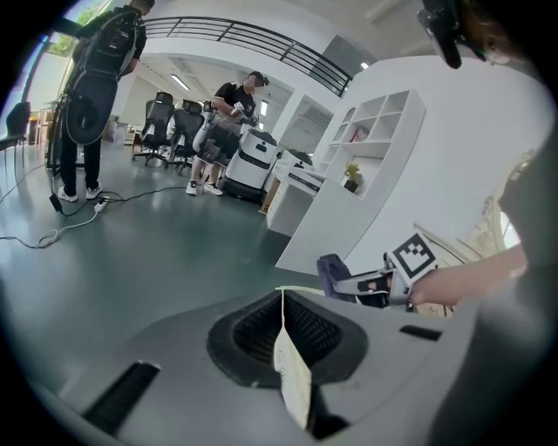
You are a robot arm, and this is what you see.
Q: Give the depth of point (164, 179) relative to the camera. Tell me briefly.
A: The z-distance from the camera to point (164, 179) is 136.5 cm.
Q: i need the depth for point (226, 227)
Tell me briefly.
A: The range from the camera to point (226, 227) is 117.9 cm.
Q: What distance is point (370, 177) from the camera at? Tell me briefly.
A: Point (370, 177) lies at roughly 109.7 cm from the camera.
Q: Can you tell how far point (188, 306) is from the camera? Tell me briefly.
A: The camera is separated from point (188, 306) by 47.4 cm.
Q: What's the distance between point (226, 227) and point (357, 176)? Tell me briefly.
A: The distance from point (226, 227) to point (357, 176) is 136.0 cm.
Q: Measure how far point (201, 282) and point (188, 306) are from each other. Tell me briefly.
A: The segment joining point (201, 282) and point (188, 306) has a length of 15.4 cm.
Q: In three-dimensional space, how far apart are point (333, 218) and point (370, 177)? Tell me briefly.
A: The straight-line distance between point (333, 218) and point (370, 177) is 67.8 cm.
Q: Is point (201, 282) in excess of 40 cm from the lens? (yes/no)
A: Yes
